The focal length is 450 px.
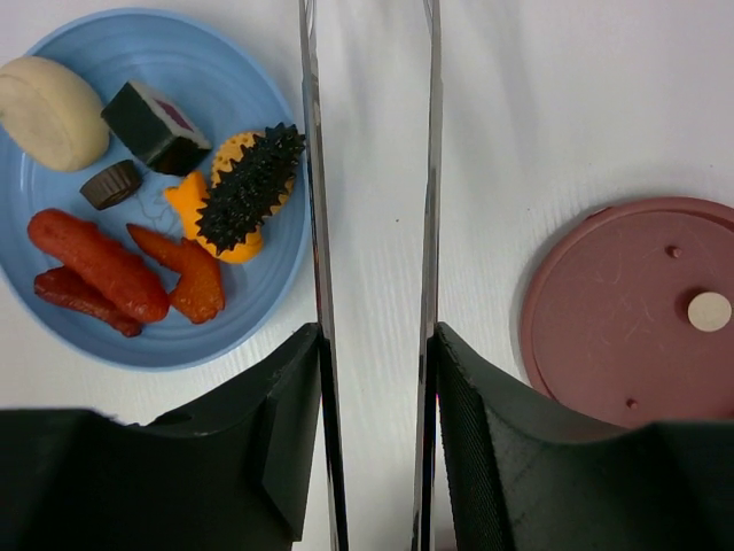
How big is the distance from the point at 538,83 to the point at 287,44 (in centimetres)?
14.2

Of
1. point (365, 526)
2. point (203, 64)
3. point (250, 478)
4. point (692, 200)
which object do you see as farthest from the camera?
point (365, 526)

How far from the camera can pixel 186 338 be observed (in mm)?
269

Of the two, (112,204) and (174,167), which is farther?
(112,204)

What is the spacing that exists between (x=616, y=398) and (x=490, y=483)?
21.9 cm

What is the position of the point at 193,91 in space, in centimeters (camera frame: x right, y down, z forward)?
(-10.5, -10.8, 25.9)

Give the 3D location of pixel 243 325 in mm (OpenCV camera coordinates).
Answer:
(-75, 28, 260)

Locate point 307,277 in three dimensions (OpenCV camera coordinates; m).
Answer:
(-0.039, 0.001, 0.269)

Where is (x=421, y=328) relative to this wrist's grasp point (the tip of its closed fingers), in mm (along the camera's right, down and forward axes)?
(27, 11, 113)

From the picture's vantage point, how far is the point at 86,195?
257mm

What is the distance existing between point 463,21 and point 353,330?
0.184 meters

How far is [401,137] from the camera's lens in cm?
25.3

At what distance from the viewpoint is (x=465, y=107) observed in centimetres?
24.7

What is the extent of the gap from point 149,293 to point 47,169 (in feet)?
0.344

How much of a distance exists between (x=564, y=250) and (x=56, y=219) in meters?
0.283

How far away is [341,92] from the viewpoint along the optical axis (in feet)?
0.833

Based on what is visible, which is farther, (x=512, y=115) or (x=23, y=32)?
(x=23, y=32)

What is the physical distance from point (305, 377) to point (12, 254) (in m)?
0.254

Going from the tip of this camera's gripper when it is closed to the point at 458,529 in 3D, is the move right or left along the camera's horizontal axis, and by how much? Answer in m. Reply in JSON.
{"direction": "right", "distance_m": 0.019}

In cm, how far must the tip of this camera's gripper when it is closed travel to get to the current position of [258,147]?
12.0

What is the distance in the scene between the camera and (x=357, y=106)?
25.4 cm

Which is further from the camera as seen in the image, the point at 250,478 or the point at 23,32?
the point at 23,32

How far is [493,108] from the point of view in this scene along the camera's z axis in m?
0.245

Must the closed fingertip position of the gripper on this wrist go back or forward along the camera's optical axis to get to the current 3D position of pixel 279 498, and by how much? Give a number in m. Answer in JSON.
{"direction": "back", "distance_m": 0.062}

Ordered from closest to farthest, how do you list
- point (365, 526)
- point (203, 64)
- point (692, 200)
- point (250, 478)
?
point (250, 478) < point (692, 200) < point (203, 64) < point (365, 526)

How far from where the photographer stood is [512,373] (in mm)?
261

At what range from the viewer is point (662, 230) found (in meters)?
0.237
